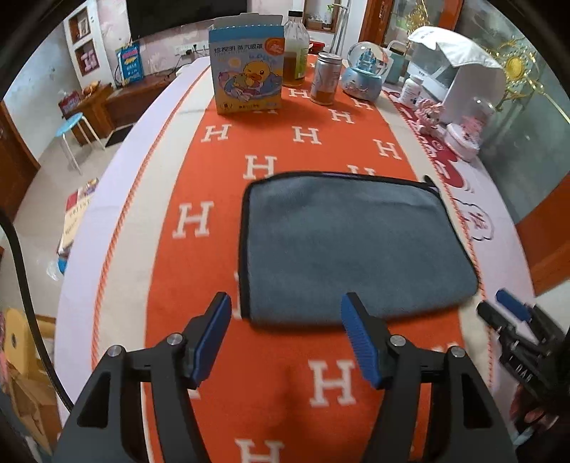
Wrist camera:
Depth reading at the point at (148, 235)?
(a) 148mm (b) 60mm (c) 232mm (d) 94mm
c
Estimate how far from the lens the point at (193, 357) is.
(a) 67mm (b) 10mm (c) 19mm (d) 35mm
a
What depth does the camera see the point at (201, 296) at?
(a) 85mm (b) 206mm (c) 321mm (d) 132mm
b
